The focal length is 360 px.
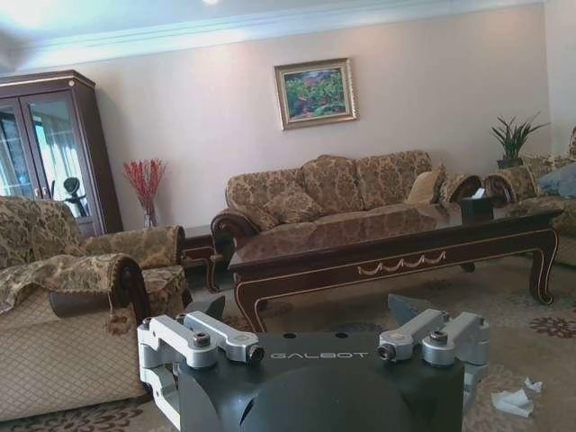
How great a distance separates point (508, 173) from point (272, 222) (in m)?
1.883

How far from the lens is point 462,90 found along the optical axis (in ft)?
12.443

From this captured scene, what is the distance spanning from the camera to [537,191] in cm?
252.2

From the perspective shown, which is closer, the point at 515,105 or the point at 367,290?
the point at 367,290

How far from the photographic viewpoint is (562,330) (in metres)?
1.598

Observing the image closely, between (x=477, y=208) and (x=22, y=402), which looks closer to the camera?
(x=22, y=402)

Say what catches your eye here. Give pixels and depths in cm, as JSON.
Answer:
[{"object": "small dark box", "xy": [474, 204], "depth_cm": 195.0}]

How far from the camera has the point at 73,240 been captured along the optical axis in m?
2.136

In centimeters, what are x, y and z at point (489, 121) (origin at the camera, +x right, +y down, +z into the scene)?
(218.1, -108.6, 385.3)

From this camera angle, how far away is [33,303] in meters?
1.294

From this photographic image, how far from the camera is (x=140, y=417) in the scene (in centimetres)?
143.9

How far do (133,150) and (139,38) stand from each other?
1.093 metres

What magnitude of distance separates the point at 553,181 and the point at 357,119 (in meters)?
1.919

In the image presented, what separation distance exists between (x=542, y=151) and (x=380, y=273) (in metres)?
3.297

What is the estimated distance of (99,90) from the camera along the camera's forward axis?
3.472m

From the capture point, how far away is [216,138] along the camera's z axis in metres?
3.629

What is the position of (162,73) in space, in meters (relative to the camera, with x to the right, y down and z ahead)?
(-1.263, -1.470, 3.507)

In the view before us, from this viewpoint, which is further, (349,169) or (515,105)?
(515,105)
